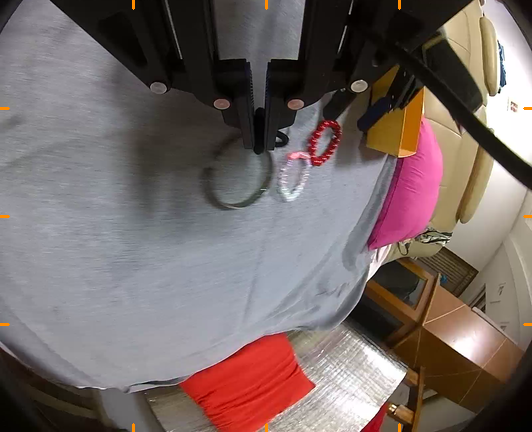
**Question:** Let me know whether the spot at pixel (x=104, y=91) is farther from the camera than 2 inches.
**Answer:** yes

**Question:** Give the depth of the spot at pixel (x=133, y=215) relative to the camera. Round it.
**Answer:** around 5 inches

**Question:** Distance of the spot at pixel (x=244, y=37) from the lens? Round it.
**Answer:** around 5 inches

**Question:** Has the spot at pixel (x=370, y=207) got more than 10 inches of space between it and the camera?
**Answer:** yes

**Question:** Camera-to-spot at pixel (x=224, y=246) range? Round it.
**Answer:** around 8 inches

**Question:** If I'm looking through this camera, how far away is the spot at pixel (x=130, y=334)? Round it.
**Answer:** around 7 inches

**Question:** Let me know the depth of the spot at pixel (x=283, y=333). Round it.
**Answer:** around 22 inches

